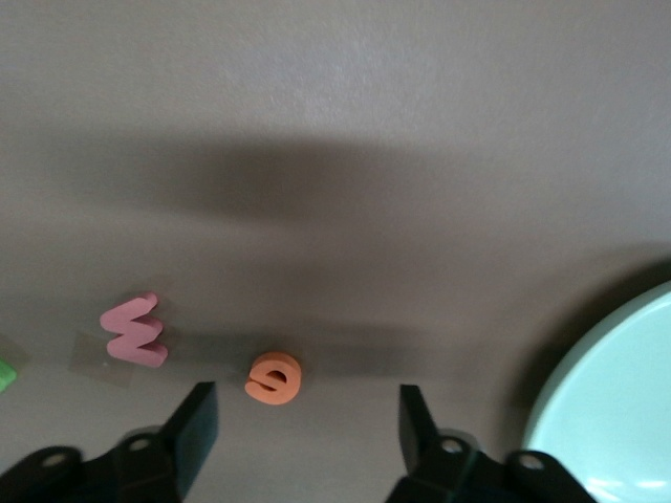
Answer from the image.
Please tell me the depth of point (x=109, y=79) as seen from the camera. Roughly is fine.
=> 6 inches
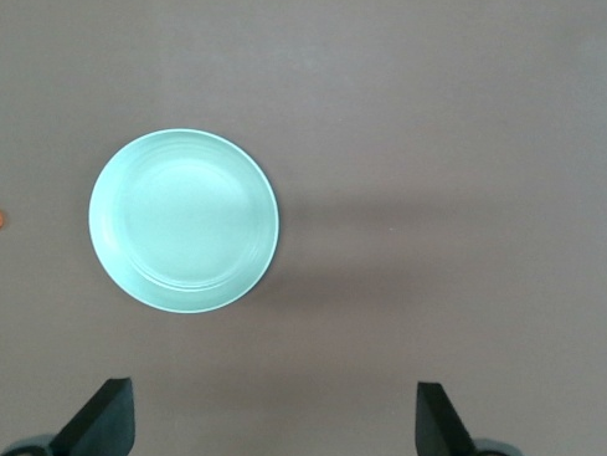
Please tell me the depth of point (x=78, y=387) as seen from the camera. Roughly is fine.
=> 23 inches
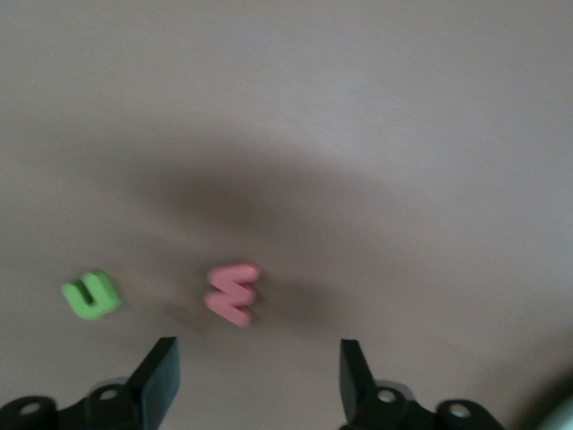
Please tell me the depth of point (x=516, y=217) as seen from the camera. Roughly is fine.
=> 8 inches
